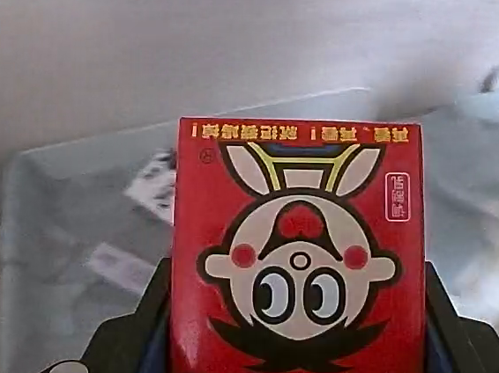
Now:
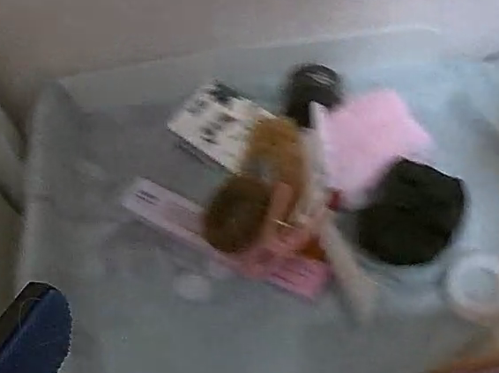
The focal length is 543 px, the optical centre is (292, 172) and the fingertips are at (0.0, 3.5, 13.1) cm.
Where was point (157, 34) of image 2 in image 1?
[112, 108]
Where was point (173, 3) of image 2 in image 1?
[121, 84]
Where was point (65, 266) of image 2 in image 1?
[39, 325]
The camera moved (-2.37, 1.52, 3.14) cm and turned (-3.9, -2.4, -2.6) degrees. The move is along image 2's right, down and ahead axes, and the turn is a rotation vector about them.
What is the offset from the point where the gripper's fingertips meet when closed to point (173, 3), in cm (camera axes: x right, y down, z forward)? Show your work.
In image 1: (121, 84)
Lens distortion: too large to triangulate
Depth ≈ 33.0 cm
Right of the camera ≈ -7.6 cm
Down from the camera ≈ -10.8 cm
Offset = (right, down, depth) − fingertips = (-7.6, -10.8, 33.0) − (0.0, 3.5, 13.1) = (-7.6, -14.3, 19.9) cm
Between the fingers? no
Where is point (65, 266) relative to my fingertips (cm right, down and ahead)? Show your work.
In image 1: (39, 325)
Lens distortion: too large to triangulate
Depth ≈ 32.2 cm
Right of the camera ≈ -14.5 cm
Down from the camera ≈ 6.1 cm
Offset = (right, down, depth) − fingertips = (-14.5, 6.1, 32.2) − (0.0, 3.5, 13.1) = (-14.5, 2.6, 19.1) cm
Between the fingers? no
